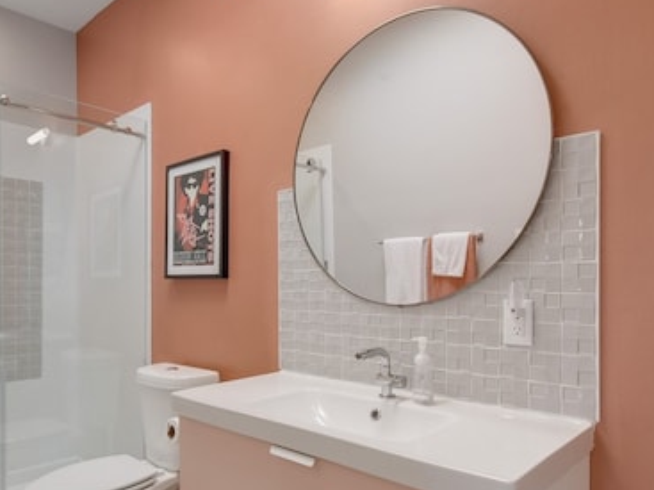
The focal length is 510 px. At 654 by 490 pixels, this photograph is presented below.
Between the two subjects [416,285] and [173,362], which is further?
[173,362]

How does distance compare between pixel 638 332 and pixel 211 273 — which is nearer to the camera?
pixel 638 332

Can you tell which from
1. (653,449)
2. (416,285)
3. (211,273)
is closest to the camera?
(653,449)

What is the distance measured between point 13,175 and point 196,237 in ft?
2.95

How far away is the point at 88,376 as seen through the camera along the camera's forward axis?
2414mm

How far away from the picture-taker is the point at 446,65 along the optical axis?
149 cm

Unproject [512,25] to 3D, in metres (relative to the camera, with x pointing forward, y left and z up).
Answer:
(1.40, -0.46, 0.55)

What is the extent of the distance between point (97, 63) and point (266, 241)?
1.77 metres

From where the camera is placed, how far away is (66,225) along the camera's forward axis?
2.40 m

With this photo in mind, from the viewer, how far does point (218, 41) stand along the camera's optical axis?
212 centimetres

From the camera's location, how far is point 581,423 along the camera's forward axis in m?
1.21

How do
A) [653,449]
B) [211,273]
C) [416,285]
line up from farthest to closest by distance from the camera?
[211,273], [416,285], [653,449]

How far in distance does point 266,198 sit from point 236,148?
0.92 feet

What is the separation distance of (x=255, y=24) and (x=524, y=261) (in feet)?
4.40

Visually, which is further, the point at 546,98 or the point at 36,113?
the point at 36,113

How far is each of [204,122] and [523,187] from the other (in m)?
1.37

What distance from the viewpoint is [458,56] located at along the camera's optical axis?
4.82 feet

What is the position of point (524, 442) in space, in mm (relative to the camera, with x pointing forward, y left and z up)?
(1074, -397, -408)

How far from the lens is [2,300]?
2.11 metres

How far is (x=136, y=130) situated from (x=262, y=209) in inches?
39.4

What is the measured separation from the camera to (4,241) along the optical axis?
6.97ft

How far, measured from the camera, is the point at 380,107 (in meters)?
1.61

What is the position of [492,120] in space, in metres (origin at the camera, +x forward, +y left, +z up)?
(1.41, -0.42, 0.32)
